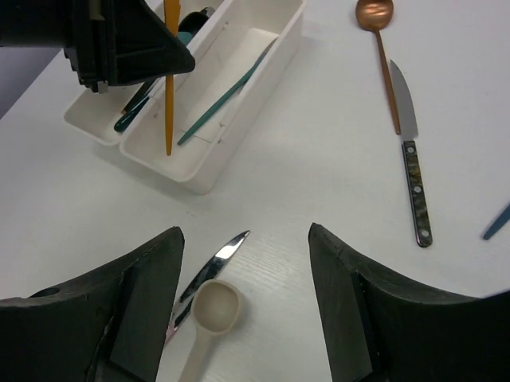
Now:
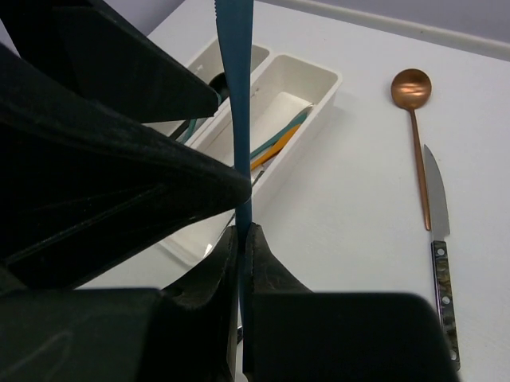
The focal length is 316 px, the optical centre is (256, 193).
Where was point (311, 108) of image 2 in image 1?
[278, 37]
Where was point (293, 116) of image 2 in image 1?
[263, 48]
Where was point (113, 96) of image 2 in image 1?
out of view
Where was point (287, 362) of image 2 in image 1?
on the gripper
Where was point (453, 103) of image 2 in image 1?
[414, 20]
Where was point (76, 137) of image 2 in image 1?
out of view
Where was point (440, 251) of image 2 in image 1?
[410, 149]
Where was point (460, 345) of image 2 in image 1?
[432, 224]
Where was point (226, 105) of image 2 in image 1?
[198, 39]
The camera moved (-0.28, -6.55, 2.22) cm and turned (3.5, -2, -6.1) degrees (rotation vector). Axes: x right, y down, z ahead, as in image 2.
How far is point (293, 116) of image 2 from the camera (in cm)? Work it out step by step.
Same point in image 1: (263, 48)
Lens distortion: small
Without the rotation = (263, 48) rotated by (-3.5, 2, 6.1) degrees = (288, 73)
Shift in y = 73 − 116 = -43 px
Pixels from centre = 73 − 193 = -120 px
Depth = (focal length × move down − pixels from centre × move ahead) / shift = (316 × (-6.55) − (-120) × 2.22) / (-43) = (-2069.8 − (-266.4)) / (-43) = -1803.4 / (-43) = 41.9 cm
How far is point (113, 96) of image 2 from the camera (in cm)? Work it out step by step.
Same point in image 1: out of view, so can't triangulate
Depth by eye ≈ 13.8 cm
